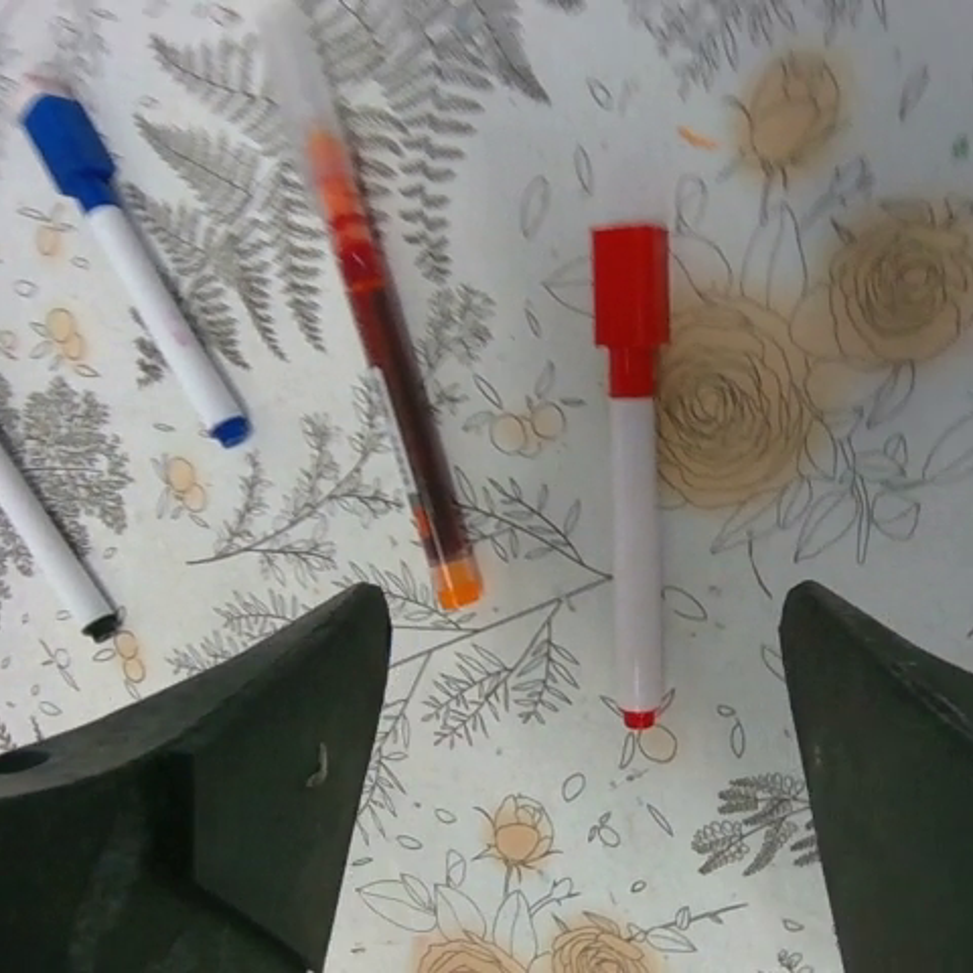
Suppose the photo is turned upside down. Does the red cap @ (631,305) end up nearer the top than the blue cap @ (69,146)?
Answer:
yes
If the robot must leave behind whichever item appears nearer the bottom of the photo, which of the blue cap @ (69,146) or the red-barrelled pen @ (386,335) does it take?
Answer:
the blue cap
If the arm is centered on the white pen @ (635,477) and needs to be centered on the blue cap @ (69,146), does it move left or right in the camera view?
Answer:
left
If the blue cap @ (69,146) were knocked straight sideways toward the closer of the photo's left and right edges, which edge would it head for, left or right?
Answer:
left
